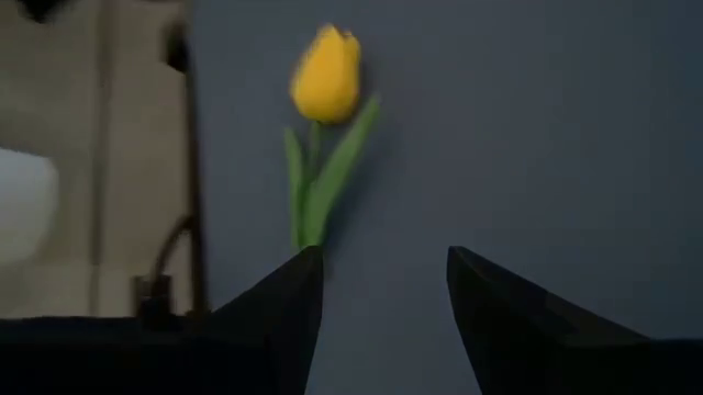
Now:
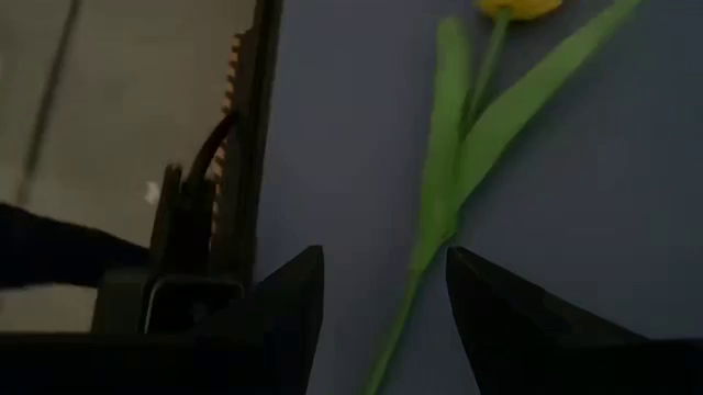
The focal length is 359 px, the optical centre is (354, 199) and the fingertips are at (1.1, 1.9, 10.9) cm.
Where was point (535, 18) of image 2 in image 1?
[341, 122]
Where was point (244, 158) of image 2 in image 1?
[193, 241]
